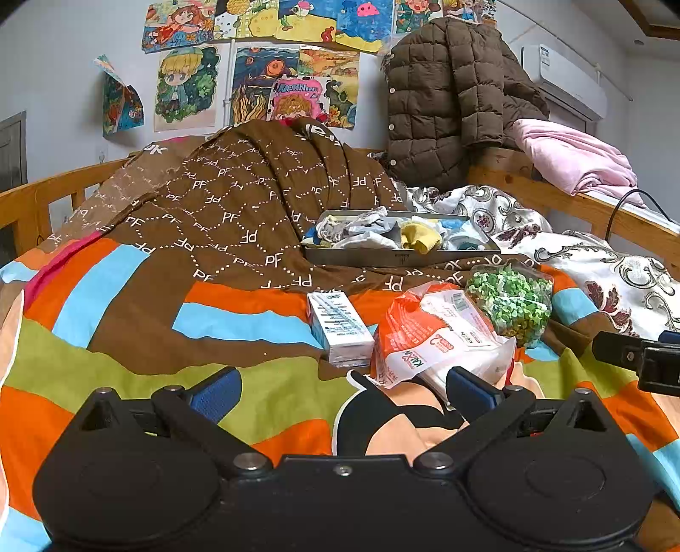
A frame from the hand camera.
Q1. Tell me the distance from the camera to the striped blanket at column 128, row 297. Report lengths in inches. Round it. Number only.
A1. 12

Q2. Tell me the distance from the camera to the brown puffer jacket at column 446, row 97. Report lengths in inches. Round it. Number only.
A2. 34

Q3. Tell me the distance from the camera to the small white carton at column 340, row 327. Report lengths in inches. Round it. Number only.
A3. 14

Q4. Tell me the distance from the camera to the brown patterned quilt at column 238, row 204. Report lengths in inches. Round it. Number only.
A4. 25

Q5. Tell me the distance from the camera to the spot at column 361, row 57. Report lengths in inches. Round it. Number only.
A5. 43

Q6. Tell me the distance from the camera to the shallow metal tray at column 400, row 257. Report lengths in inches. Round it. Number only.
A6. 22

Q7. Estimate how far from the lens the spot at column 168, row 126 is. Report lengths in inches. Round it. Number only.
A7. 40

